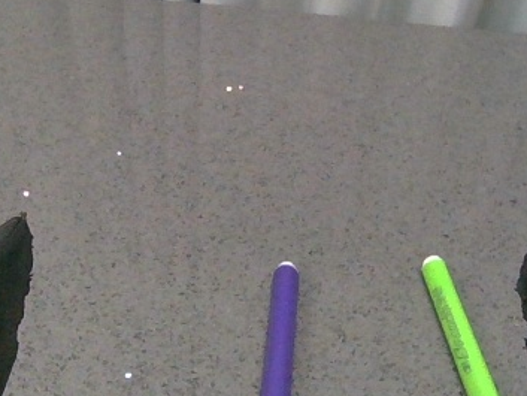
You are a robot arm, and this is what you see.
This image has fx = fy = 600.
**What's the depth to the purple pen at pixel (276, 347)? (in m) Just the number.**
0.318

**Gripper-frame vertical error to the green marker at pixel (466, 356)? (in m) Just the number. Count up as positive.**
-0.199

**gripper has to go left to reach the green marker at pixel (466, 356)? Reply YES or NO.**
NO

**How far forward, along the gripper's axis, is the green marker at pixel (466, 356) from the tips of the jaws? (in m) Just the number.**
0.132

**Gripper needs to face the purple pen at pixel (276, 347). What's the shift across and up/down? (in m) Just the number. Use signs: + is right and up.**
[0.022, -0.196]

